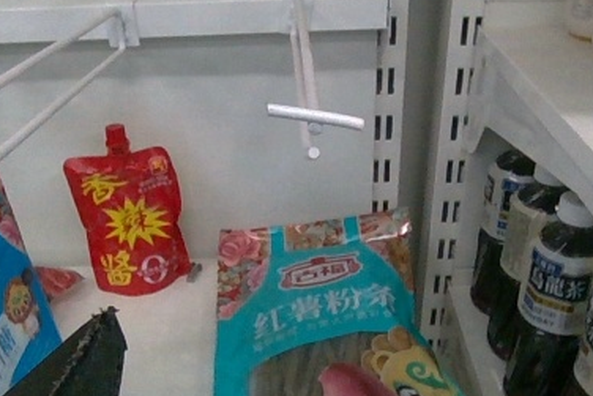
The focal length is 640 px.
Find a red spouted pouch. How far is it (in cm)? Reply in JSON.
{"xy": [126, 193], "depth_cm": 58.8}
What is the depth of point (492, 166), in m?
0.623
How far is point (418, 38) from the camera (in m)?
0.621
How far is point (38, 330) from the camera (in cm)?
43.9
